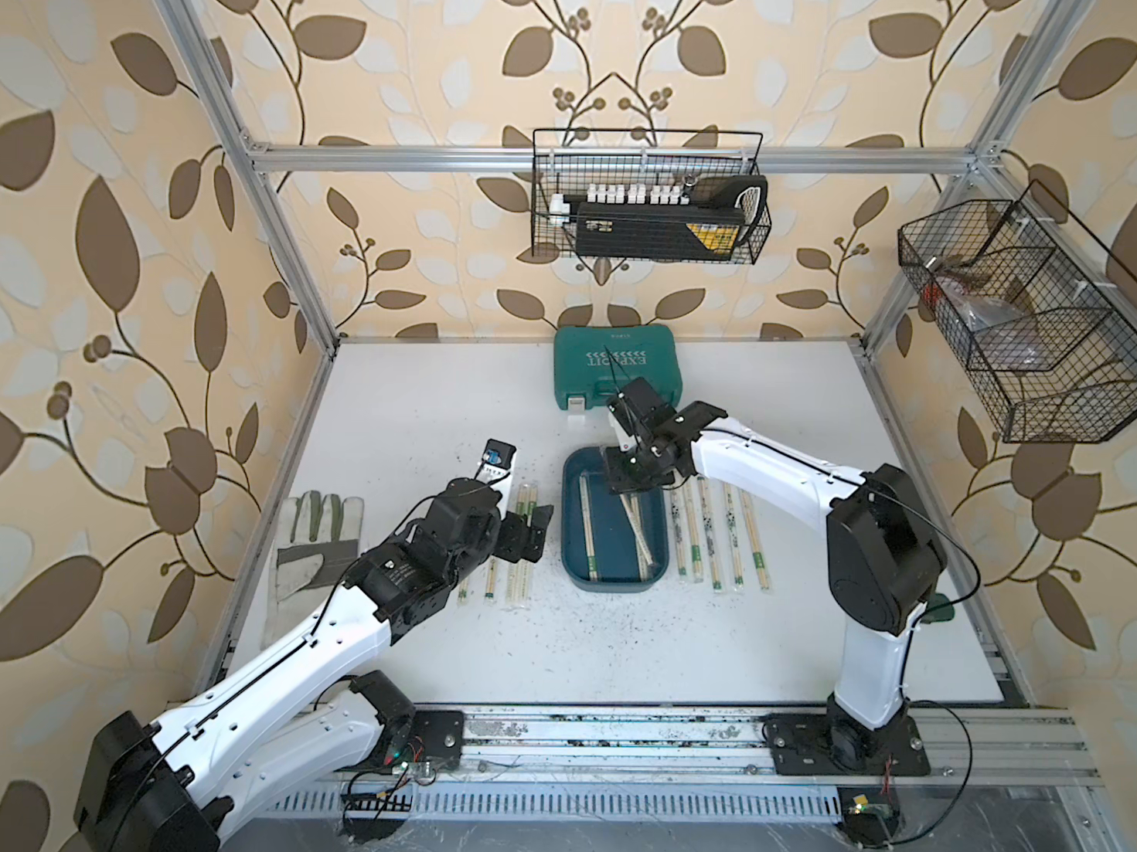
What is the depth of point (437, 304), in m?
1.19
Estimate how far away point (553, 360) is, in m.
1.16
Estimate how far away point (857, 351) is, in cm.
124.7
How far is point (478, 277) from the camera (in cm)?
113.2
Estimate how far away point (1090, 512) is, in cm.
74.6
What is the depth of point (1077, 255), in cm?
75.7
